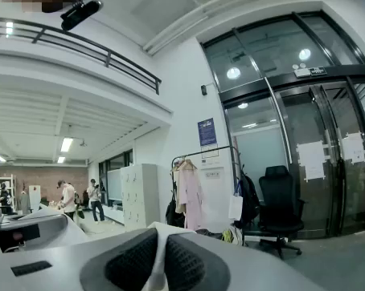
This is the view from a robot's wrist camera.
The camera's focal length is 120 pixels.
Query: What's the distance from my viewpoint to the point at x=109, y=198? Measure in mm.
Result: 4053
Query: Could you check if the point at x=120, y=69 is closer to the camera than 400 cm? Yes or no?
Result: yes
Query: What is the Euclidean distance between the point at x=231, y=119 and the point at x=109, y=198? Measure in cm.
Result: 496.6
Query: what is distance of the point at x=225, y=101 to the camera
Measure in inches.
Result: 94.1
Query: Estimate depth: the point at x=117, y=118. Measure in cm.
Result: 253.3
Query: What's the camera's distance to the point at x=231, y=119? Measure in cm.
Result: 244.1
